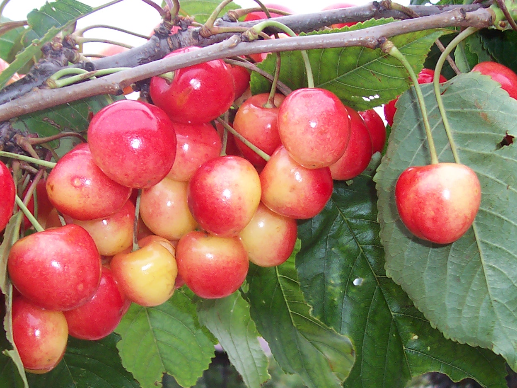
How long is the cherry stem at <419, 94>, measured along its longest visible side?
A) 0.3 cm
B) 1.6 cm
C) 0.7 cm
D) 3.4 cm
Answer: D)
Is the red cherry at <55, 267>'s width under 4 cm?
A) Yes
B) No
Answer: A)
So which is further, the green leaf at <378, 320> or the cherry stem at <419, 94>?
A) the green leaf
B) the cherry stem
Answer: A)
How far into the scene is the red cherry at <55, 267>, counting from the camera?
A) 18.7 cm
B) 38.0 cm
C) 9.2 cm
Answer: A)
